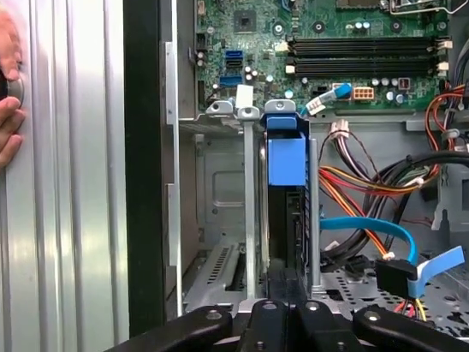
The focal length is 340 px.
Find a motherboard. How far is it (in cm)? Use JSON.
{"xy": [296, 21], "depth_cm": 33.2}
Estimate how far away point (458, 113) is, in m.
0.310
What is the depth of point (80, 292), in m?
0.357
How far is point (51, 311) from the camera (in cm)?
35.7
